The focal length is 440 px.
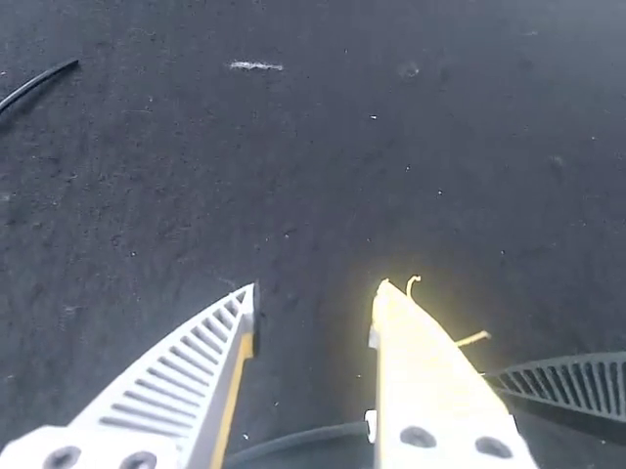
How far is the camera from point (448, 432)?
0.07m

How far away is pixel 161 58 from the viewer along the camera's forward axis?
27.8cm

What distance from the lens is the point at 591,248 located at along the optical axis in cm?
24.5

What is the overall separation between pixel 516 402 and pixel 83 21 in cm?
31.6

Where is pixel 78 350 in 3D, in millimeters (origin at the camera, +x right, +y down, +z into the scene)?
(-91, 51, 183)

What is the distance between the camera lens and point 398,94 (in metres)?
0.29

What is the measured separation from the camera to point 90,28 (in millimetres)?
284

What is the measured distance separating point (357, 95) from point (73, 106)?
0.547 feet

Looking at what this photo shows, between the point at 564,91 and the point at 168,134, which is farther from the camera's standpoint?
the point at 564,91

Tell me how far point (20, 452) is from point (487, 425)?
7.3 cm

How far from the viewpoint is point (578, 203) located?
260mm

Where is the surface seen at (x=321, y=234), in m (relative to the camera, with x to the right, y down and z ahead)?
(0.010, 0.004, 0.227)

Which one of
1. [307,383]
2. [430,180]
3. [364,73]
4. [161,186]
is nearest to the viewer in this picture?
[307,383]

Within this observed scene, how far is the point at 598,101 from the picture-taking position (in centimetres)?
30.9

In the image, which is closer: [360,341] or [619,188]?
[360,341]

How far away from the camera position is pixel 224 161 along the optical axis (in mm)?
243

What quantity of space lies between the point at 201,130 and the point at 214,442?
19.8 cm

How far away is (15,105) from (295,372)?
20.7 cm

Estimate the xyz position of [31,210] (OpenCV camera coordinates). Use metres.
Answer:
(-0.128, -0.008, 0.213)

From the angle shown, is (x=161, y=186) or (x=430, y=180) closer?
(x=161, y=186)

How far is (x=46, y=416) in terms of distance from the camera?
0.17m

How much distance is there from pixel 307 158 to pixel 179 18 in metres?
0.14

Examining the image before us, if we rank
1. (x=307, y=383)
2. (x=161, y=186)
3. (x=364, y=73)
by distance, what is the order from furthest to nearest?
(x=364, y=73) > (x=161, y=186) > (x=307, y=383)
